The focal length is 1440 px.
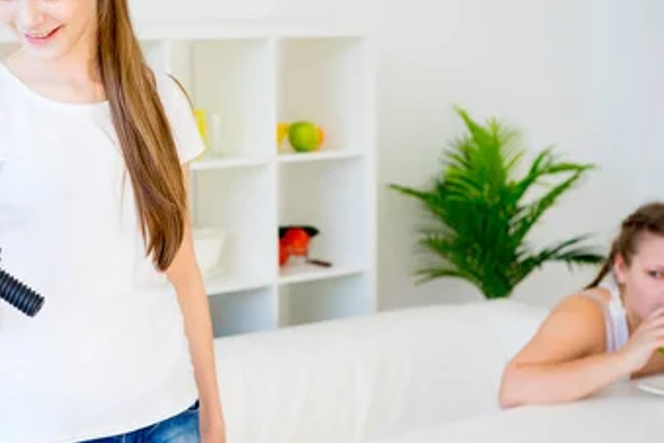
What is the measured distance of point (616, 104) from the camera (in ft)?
18.2

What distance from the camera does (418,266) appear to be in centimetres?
499

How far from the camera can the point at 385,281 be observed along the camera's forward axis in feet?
16.1

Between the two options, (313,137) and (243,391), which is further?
(313,137)

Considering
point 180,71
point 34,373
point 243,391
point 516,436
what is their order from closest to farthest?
point 34,373 < point 516,436 < point 243,391 < point 180,71

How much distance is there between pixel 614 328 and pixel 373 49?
4.63ft

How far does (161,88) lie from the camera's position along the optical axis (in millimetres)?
1879

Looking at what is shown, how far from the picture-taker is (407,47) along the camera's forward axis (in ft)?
15.9

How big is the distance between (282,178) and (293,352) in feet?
3.68

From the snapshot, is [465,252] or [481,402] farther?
[465,252]

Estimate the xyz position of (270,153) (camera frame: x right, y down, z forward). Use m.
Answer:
(-0.17, -0.19, 4.05)

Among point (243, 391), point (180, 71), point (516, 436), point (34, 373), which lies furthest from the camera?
point (180, 71)

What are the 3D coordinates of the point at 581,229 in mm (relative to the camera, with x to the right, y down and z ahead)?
(939, 30, 5514)

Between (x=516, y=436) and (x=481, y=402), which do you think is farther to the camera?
(x=481, y=402)

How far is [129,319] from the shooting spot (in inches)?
68.9

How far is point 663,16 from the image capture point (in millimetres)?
5492

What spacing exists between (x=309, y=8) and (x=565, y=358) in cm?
189

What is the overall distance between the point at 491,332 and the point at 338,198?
29.7 inches

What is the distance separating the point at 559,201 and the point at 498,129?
1.48 ft

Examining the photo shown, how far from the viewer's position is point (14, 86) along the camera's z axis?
5.62 feet

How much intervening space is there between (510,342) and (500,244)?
837 millimetres

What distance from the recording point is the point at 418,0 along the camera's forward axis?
4.87m

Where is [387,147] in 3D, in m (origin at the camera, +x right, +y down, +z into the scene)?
(0.19, -0.25, 4.84)
